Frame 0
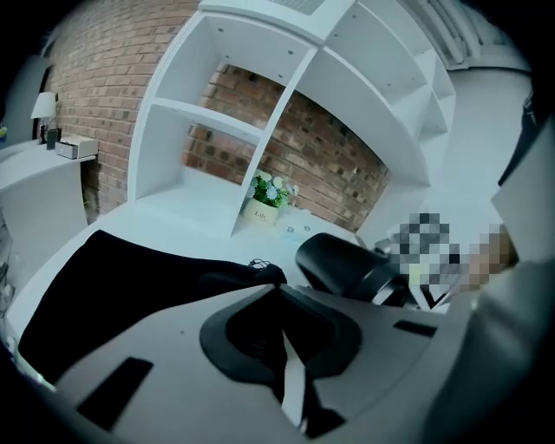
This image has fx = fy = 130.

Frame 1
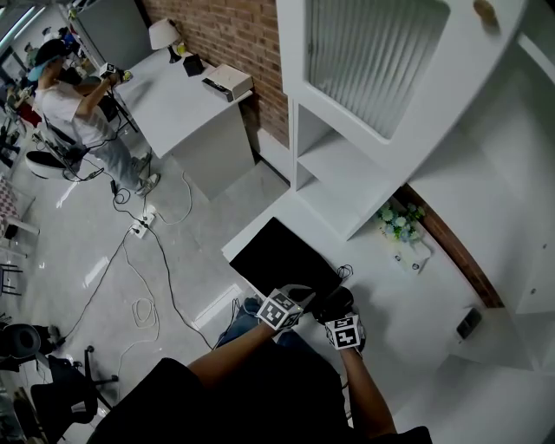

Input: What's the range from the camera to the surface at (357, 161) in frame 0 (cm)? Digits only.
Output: 59.3
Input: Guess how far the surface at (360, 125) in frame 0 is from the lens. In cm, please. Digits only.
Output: 38.3
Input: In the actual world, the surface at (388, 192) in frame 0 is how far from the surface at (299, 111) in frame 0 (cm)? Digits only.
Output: 63.1
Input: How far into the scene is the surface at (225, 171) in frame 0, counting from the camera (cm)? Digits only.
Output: 52.5
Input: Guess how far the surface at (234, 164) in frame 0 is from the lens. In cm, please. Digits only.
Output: 51.7
